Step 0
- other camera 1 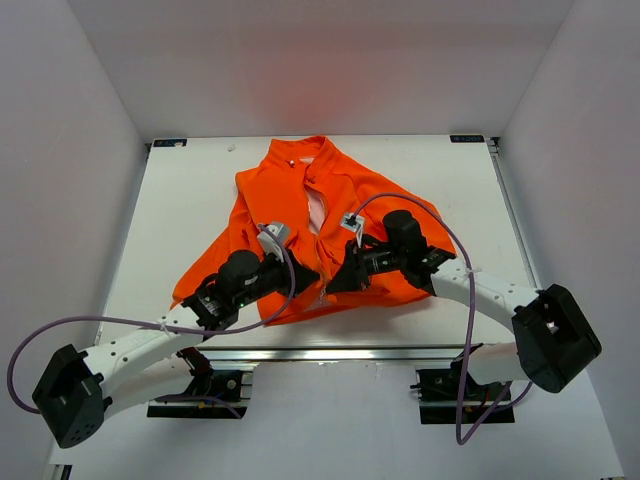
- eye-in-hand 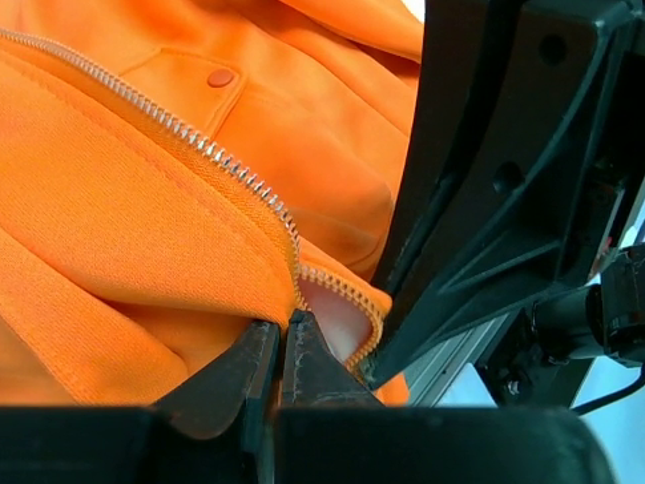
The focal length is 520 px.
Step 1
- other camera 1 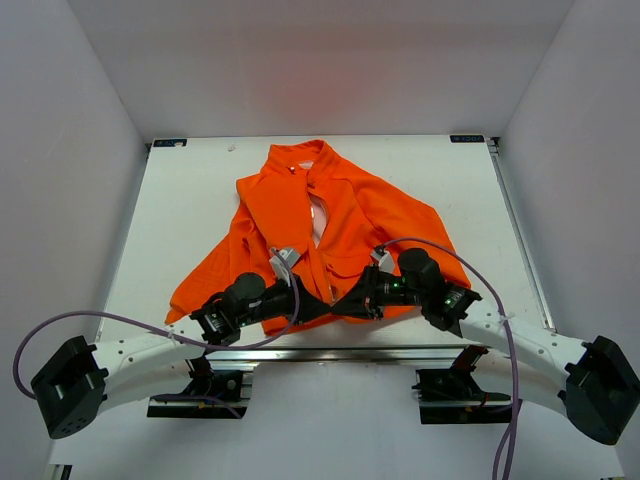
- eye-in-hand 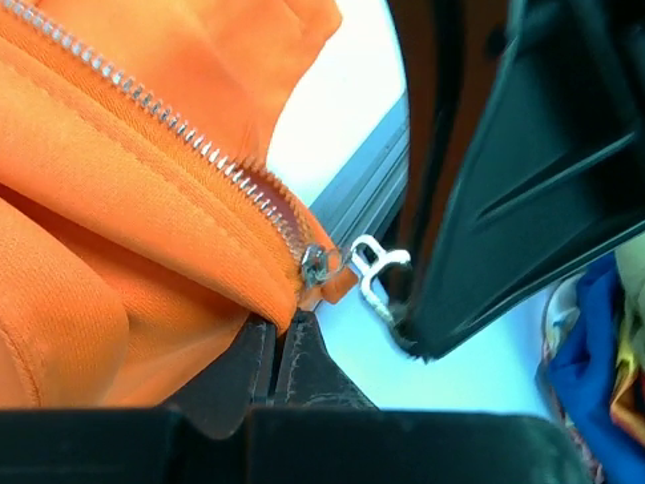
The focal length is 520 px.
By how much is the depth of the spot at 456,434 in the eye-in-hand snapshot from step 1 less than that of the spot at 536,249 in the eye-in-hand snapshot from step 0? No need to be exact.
14 centimeters
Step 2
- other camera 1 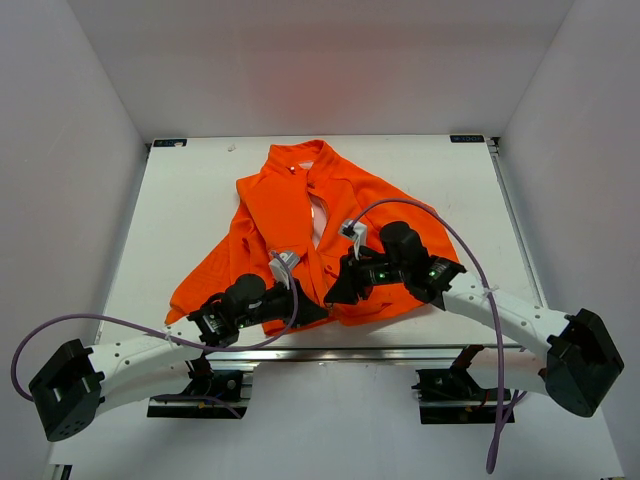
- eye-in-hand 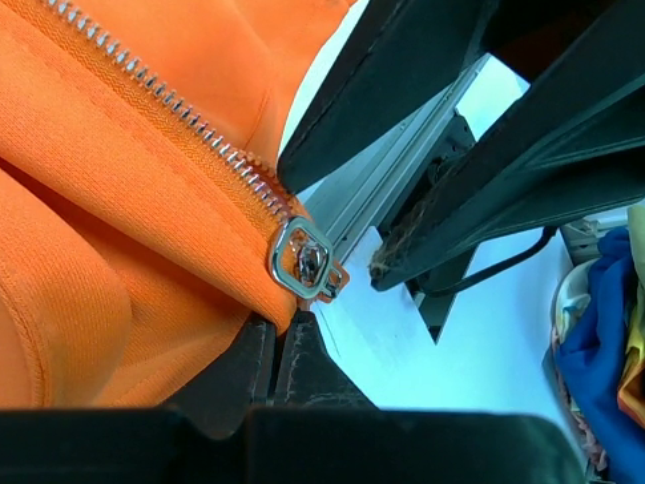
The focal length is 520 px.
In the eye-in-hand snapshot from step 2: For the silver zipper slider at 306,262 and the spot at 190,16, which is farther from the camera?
the spot at 190,16
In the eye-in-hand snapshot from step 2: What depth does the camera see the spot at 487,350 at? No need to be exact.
around 51 centimeters
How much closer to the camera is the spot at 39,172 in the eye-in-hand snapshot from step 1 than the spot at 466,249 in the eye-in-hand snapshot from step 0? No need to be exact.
5 centimeters
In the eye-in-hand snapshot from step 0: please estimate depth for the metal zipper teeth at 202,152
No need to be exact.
around 13 centimeters
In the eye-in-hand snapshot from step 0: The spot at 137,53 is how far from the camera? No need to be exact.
around 31 centimeters
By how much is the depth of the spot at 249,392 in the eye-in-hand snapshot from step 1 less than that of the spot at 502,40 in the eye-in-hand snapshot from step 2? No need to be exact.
7 centimeters
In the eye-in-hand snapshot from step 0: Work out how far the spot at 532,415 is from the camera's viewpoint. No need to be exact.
around 3 centimeters
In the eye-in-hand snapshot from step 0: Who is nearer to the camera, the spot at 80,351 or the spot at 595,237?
the spot at 80,351
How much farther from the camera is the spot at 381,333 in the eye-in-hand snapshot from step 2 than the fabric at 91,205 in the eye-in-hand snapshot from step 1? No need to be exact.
27 centimeters
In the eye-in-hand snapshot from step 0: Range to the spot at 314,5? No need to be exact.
around 38 centimeters
